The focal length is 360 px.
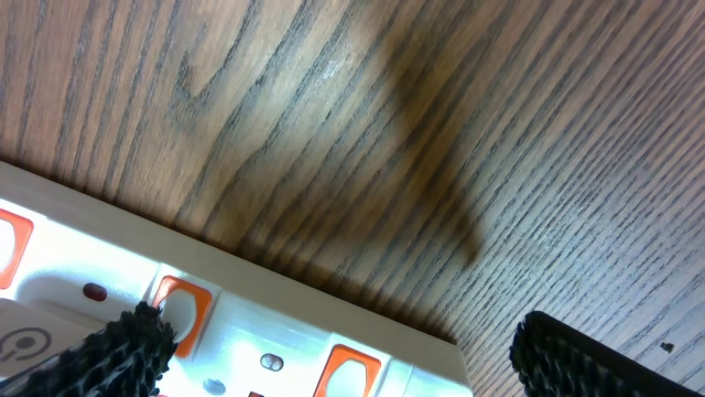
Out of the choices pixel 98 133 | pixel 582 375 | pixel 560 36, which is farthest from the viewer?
pixel 98 133

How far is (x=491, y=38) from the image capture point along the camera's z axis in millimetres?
92

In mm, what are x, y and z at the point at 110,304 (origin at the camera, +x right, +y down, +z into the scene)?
(-68, 30, 100)

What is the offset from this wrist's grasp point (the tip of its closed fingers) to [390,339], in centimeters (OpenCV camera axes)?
(1.3, 1.0, 1.7)

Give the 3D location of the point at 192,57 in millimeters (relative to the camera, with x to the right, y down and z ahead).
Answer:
(-44, -39, 100)

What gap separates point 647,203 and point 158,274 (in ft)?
0.47

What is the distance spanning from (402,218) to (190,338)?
7.1cm

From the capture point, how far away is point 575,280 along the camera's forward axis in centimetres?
11.3

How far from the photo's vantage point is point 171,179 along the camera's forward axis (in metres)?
0.11

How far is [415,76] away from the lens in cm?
9.7

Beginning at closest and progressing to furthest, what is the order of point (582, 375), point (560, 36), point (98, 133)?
point (582, 375)
point (560, 36)
point (98, 133)

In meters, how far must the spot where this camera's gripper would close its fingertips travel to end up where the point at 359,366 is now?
0.02

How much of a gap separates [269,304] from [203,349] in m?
0.02

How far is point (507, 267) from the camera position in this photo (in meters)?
0.11

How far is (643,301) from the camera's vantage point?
0.374 ft

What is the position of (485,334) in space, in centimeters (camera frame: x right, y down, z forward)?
(4.7, 4.8, 12.4)

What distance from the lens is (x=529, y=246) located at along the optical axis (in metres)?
0.11

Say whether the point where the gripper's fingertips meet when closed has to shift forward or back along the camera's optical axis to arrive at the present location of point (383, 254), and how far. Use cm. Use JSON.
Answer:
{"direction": "forward", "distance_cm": 2.1}

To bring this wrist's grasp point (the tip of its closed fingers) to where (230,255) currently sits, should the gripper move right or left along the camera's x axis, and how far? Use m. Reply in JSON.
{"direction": "left", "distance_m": 0.039}

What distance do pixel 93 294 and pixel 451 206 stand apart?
107 mm

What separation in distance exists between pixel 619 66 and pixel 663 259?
62mm

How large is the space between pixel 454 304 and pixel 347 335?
39 millimetres

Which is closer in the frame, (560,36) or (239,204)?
(560,36)

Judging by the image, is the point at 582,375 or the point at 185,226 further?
the point at 185,226

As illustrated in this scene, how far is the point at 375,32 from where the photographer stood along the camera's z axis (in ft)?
0.31

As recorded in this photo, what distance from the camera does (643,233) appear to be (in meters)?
0.11

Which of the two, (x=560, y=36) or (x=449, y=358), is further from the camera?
(x=449, y=358)
